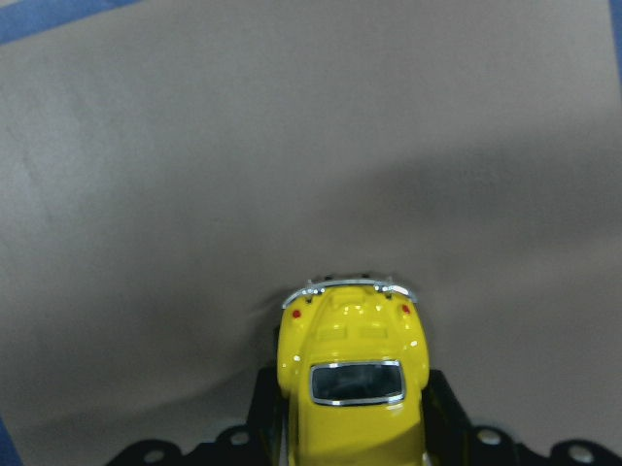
**Question:** How far away from the viewer does the spot at pixel 487,120 sit? In cm, please.
**Answer:** It's 14.7 centimeters away.

**Question:** How far away from the viewer does the spot at pixel 118,232 sit? In cm, please.
**Answer:** It's 15.3 centimeters away.

**Question:** How far away from the viewer does the spot at pixel 179,278 sit? In cm, please.
**Answer:** It's 15.6 centimeters away.

**Question:** How far away from the viewer does the spot at pixel 348,191 sit? In cm, please.
**Answer:** It's 15.1 centimeters away.

**Question:** How far away from the viewer does the spot at pixel 76,294 sit? In cm, please.
**Answer:** It's 15.7 centimeters away.

